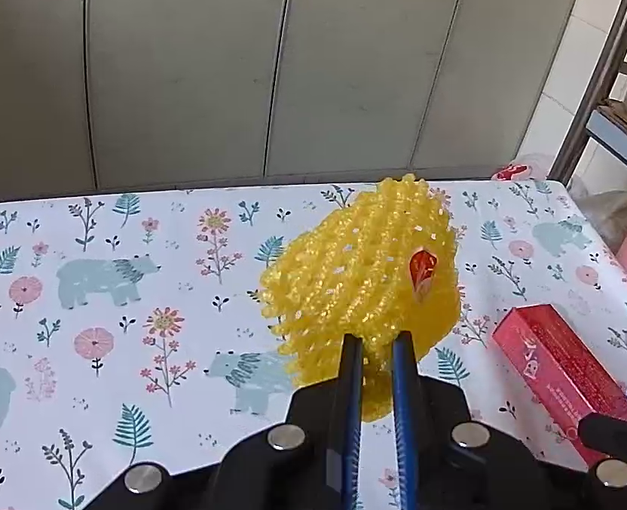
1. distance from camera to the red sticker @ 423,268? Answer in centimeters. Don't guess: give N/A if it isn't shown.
13.8cm
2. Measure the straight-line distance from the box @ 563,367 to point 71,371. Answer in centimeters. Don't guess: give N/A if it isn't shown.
26.1cm
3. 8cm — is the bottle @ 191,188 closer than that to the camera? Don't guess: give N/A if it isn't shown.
N/A
